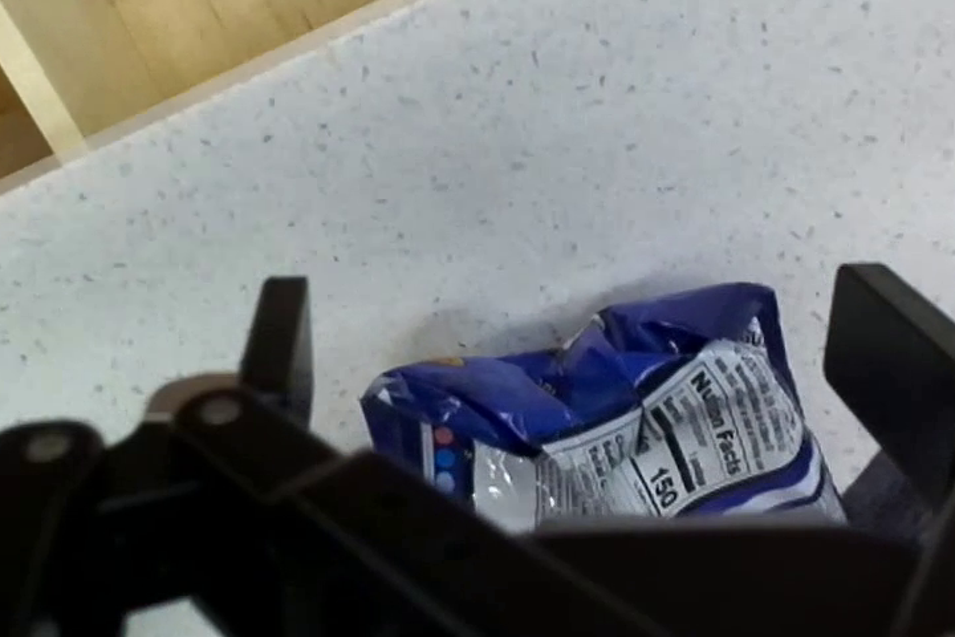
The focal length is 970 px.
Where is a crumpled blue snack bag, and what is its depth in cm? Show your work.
Location: (593, 394)
Edge pixels: (362, 413), (800, 402)
Size in pixels = √((800 - 362)² + (413 - 402)²) = 438 px
Actual size ≈ 11.5 cm
Distance from the camera = focal length · actual size / size in pixels = 970 · 11.5 / 438 = 25.5 cm
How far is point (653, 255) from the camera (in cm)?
28.6
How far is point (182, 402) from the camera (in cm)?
11.7
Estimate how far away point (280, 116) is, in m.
0.276
